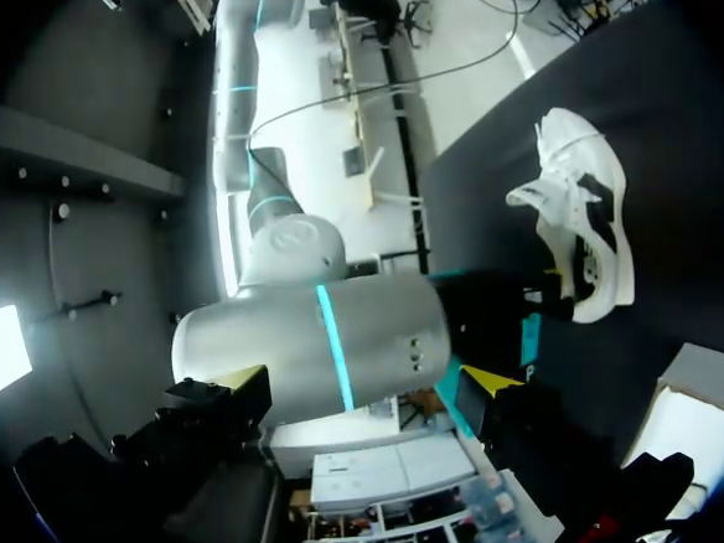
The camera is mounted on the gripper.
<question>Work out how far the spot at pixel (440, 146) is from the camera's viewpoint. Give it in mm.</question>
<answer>Around 2361 mm.</answer>
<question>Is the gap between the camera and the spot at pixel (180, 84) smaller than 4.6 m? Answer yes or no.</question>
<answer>Yes.</answer>
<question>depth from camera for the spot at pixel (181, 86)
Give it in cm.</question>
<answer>Around 243.3 cm.</answer>
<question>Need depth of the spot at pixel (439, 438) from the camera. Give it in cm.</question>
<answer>Around 281.5 cm.</answer>
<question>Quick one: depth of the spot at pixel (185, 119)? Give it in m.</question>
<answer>Around 2.548 m.</answer>
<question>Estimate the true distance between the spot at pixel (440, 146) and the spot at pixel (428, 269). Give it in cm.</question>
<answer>Around 157.6 cm.</answer>
